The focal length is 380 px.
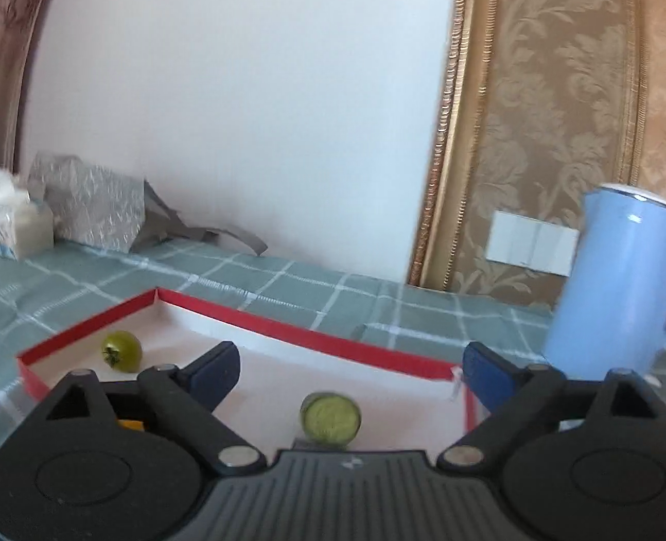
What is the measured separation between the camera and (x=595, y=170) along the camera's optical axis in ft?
1.867

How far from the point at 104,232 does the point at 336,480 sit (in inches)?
23.46

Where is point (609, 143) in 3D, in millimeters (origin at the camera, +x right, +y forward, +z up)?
(513, 549, 232)

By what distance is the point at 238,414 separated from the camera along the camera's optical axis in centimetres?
26.4

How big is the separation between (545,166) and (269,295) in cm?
51.4

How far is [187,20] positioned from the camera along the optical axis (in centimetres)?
72.0

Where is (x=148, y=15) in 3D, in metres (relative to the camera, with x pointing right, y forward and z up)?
(-0.479, 0.731, 0.637)

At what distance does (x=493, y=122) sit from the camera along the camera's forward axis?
587 mm

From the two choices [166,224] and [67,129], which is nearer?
[166,224]

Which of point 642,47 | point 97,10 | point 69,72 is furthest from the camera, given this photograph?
point 69,72

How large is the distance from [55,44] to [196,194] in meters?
0.765

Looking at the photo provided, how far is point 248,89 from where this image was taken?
73.9cm

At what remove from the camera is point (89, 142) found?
84.8 centimetres

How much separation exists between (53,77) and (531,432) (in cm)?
132.3

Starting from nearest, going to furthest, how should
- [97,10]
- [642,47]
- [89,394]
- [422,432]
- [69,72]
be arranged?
[89,394], [422,432], [642,47], [97,10], [69,72]

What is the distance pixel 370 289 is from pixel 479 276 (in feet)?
0.733

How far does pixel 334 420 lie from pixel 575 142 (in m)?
0.643

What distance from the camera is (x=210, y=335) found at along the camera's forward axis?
36.1cm

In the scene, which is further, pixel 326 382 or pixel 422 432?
pixel 326 382

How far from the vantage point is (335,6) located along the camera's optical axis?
0.657 m

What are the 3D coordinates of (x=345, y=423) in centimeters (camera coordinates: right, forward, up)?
(0.7, 21.5, -9.1)

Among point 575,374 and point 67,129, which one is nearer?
point 575,374

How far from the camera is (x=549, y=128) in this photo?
0.570 m
